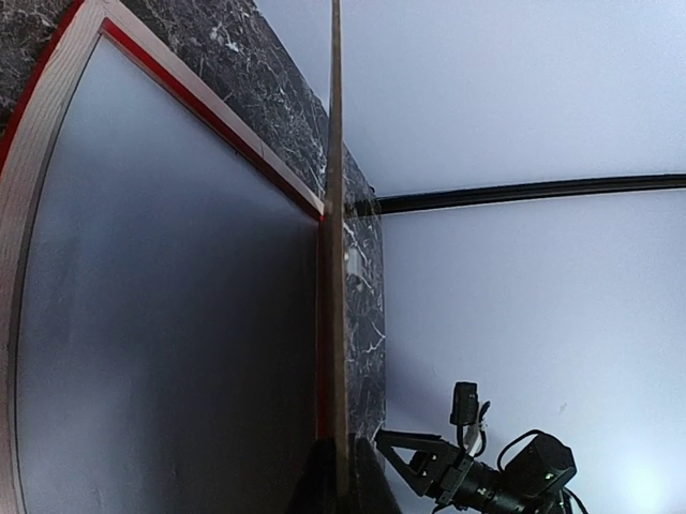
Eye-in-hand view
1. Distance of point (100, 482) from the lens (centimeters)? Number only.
12.6
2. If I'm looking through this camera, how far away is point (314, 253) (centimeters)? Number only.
40.9
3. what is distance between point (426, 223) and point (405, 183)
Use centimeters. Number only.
12.1
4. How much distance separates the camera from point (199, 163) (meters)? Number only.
0.230
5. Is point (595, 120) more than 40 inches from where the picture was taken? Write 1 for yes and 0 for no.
0
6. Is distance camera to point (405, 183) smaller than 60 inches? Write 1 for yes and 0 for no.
1
